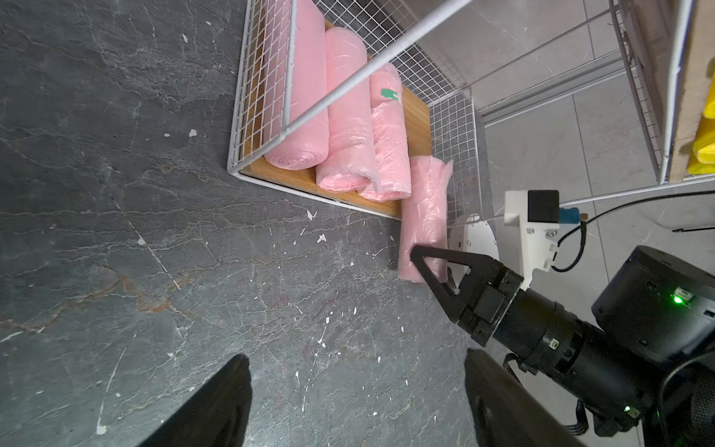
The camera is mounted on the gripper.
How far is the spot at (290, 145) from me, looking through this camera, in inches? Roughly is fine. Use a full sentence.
The spot at (290, 145) has a depth from the camera of 8 in.
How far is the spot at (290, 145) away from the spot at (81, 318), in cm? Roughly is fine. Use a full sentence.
The estimated distance from the spot at (81, 318) to the spot at (290, 145) is 15 cm.
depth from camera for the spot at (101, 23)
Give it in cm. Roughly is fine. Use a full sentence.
Looking through the camera, the spot at (101, 23) is about 17 cm away.
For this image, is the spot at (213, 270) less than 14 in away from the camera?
yes
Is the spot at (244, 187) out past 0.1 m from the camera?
yes
